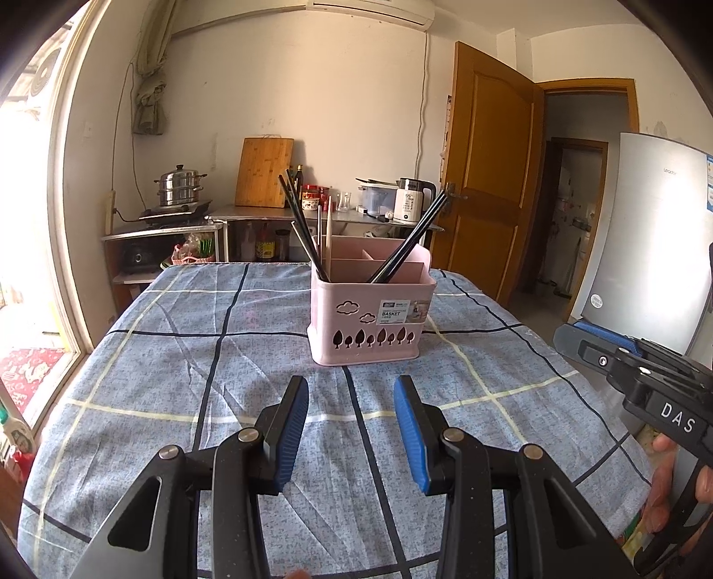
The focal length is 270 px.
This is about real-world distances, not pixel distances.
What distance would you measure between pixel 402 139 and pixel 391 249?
61.27 inches

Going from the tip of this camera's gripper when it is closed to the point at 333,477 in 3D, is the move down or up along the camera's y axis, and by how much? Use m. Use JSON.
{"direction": "down", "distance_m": 0.104}

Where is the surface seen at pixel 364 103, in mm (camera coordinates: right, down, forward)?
(69, -1316, 1357)

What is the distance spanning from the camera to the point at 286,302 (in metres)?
0.463

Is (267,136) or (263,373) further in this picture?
(267,136)

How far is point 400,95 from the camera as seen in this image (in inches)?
53.39

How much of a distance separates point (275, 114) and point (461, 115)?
109.5 centimetres

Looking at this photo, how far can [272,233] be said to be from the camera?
5.032ft

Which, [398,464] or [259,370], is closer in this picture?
[398,464]

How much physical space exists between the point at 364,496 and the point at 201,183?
5.916 feet

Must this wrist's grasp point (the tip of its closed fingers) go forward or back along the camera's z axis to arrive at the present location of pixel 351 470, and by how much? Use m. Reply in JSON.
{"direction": "forward", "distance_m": 0.078}

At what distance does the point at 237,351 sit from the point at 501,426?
334 mm

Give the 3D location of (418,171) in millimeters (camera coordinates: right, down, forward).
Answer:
(437, -948, 1637)

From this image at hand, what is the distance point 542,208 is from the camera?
2.448m

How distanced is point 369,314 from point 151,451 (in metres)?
0.282

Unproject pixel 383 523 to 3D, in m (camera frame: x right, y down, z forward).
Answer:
(0.023, 0.164, 0.165)

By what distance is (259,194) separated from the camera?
1451mm

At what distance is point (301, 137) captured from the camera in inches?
55.38

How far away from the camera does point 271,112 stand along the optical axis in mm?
1284

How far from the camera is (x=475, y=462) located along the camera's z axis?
0.207 feet

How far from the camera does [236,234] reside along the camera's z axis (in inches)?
55.99

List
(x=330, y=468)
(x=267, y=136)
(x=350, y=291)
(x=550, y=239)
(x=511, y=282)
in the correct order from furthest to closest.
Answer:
(x=550, y=239)
(x=511, y=282)
(x=267, y=136)
(x=350, y=291)
(x=330, y=468)

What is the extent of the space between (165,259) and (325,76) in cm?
144.2

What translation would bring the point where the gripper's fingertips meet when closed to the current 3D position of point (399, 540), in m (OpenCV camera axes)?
(0.035, 0.138, 0.020)

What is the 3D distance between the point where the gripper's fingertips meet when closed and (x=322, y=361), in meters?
0.213

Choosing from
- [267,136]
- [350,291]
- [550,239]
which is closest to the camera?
[350,291]

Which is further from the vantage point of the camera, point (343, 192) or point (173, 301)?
point (343, 192)
